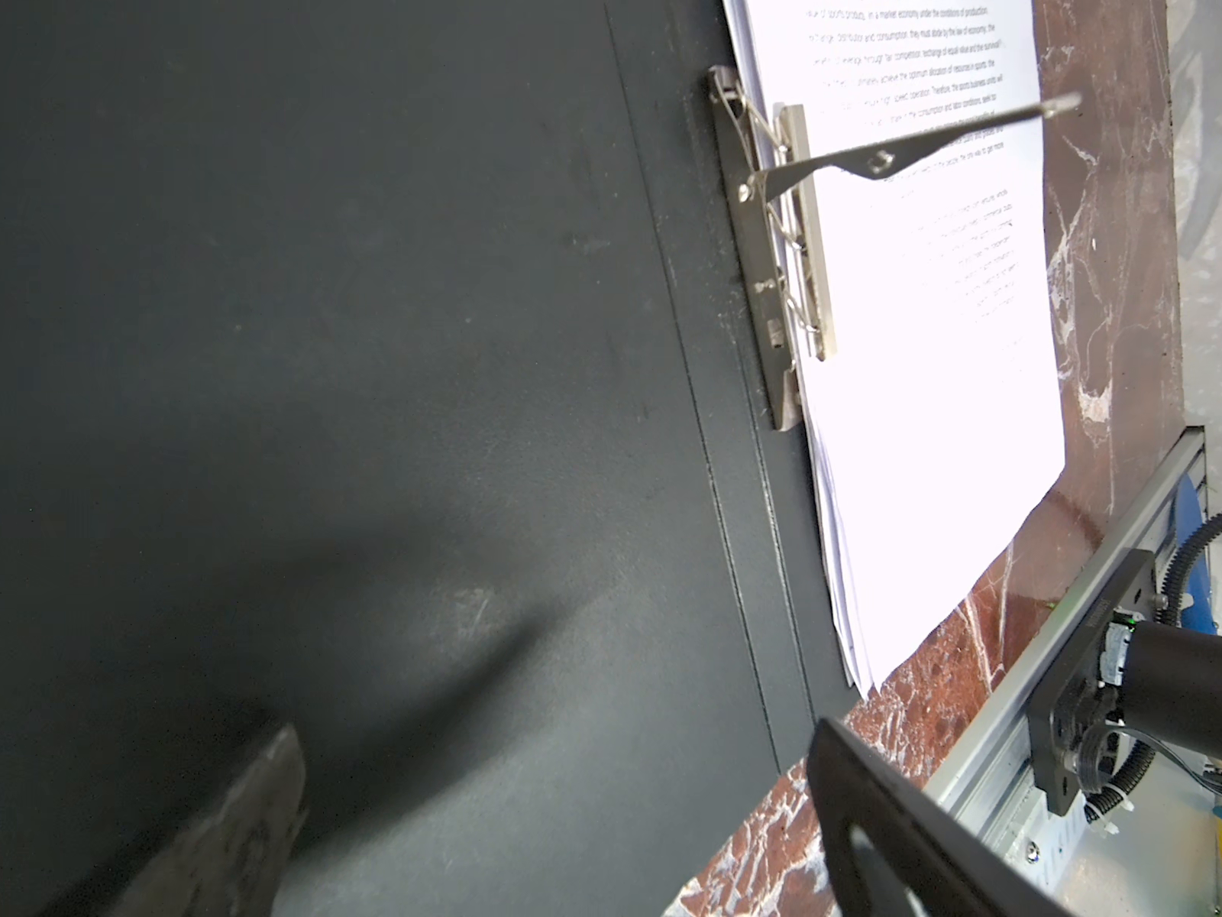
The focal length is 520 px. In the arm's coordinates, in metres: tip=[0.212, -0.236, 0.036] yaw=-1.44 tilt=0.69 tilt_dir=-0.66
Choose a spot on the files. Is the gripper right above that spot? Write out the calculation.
Files: at (933, 358)
Spot straight below the gripper: (489, 698)
Error right in the image ≈ 0.193 m
Error up in the image ≈ 0.089 m
Image right, in the arm's axes = (cos(yaw), sin(yaw)) = (cos(-1.44), sin(-1.44)) = (0.130, -0.991)
Image up, in the arm's axes = (-sin(yaw), cos(yaw)) = (0.991, 0.130)
Move = error right * image right + error up * image up = 0.193 * (0.130, -0.991) + 0.089 * (0.991, 0.130) = (0.113, -0.180) m
New position = tip + move = (0.212, -0.236) + (0.113, -0.180) = (0.325, -0.416) m
Distance to move = sqrt(0.113^2 + (-0.180)^2) = 0.213 m
Lined up (within 0.02 m)? 0.213 >= 0.02, so no
